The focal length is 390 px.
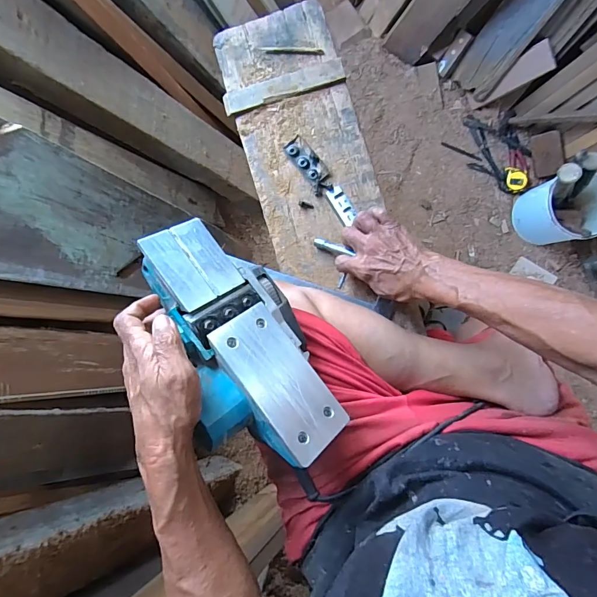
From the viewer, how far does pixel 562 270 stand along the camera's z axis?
1.18 meters

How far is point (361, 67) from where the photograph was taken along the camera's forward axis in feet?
3.80

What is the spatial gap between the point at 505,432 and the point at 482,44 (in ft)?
3.56

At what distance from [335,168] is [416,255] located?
0.702ft

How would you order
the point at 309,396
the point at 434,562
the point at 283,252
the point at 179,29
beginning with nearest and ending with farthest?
the point at 434,562, the point at 309,396, the point at 283,252, the point at 179,29

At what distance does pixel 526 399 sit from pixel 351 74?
3.375 feet

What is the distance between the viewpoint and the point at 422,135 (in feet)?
3.90

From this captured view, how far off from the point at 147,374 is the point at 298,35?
1.927 feet

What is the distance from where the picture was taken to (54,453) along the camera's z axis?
671 millimetres

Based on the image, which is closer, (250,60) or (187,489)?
(187,489)

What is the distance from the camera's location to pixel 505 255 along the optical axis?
1.19 metres

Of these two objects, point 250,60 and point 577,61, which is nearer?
point 250,60

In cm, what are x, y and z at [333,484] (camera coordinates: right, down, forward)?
(4.0, 21.4, 45.9)

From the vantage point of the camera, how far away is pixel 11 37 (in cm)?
58.8

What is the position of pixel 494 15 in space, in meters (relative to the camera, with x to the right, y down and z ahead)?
(0.527, -0.760, 1.046)

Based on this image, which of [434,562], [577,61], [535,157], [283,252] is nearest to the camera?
[434,562]

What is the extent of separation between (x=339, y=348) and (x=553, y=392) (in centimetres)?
30.7

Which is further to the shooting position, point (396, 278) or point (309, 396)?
point (396, 278)

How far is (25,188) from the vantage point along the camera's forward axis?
0.52m

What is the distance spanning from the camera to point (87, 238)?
0.62 m

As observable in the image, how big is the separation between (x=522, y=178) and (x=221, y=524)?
3.936ft

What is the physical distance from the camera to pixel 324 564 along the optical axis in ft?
1.42

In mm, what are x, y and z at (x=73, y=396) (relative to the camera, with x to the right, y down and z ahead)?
(-373, 162, 655)
